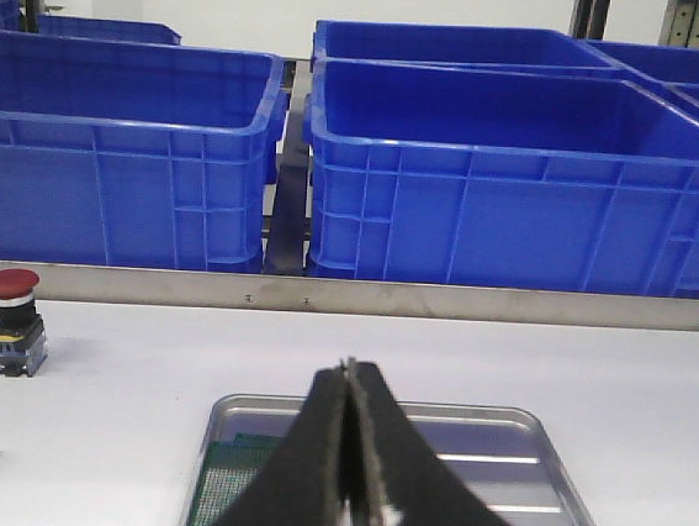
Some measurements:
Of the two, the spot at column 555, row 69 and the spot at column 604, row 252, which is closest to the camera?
It looks like the spot at column 604, row 252 is nearer.

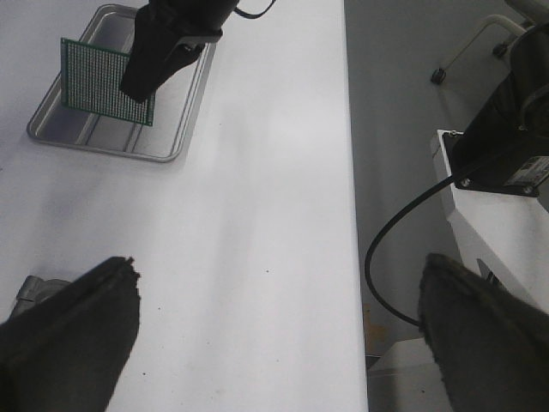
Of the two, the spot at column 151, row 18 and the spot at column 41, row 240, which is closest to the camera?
It looks like the spot at column 151, row 18 is nearer.

